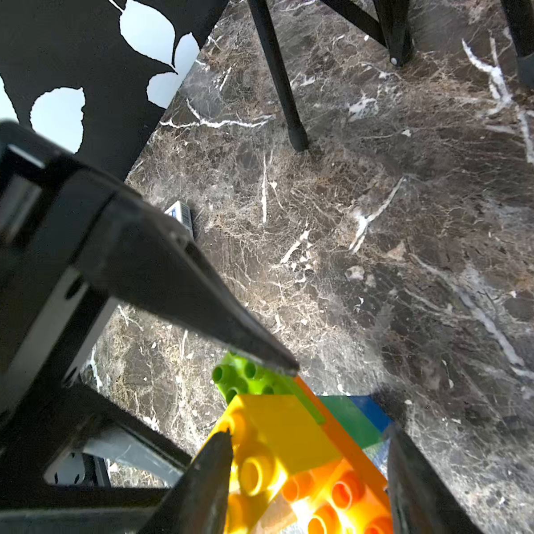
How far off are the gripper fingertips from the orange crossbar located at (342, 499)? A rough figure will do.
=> 3 cm
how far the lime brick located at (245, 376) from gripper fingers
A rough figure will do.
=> 6 cm
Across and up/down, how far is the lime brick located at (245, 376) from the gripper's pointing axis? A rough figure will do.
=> left 3 cm and down 2 cm
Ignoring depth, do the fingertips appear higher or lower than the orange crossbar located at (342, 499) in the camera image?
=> higher
